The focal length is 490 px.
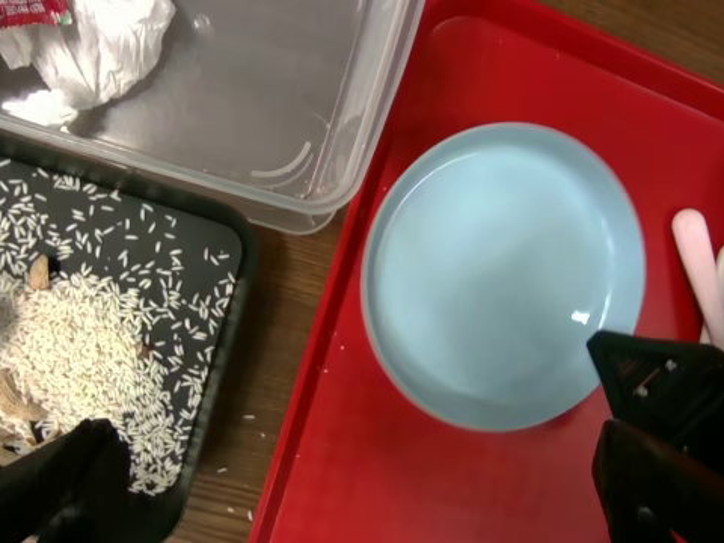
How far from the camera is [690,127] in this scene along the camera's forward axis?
332mm

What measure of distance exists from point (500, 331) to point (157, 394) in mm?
211

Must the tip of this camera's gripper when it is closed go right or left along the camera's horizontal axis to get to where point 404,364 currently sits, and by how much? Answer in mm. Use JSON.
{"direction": "right", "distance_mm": 27}

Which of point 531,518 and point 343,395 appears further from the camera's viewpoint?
point 531,518

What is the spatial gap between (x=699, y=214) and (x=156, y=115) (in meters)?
0.35

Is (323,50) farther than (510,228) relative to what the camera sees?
No

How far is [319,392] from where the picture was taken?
29.8 centimetres

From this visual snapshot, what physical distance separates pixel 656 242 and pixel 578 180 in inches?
3.14

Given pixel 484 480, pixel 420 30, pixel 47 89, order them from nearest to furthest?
pixel 47 89 → pixel 420 30 → pixel 484 480

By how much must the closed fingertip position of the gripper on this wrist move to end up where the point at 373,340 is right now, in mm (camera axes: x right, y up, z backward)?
(8, -7, -198)

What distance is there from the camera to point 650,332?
33.6 centimetres

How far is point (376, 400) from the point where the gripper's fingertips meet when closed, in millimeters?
215

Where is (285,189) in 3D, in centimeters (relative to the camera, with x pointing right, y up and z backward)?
(-4.4, 4.8, -28.5)

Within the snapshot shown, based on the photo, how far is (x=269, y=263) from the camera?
0.954 feet

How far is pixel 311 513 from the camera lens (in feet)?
0.99

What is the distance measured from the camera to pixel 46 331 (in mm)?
266

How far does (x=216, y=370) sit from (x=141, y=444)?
2.49 inches

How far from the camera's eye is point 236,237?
11.17 inches

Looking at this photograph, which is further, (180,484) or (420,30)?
(420,30)

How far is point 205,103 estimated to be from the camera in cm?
27.5

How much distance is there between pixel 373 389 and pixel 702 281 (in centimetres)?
23.3

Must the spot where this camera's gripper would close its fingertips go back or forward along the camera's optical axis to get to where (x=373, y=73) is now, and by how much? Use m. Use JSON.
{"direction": "forward", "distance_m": 0.113}

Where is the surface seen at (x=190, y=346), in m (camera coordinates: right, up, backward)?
(-0.099, -0.043, -0.283)

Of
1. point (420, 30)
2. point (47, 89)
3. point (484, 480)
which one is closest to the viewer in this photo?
point (47, 89)

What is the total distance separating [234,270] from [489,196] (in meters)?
0.16

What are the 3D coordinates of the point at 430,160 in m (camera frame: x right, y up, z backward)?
(0.040, 0.065, -0.287)

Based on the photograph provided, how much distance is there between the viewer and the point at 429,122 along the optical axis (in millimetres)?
300
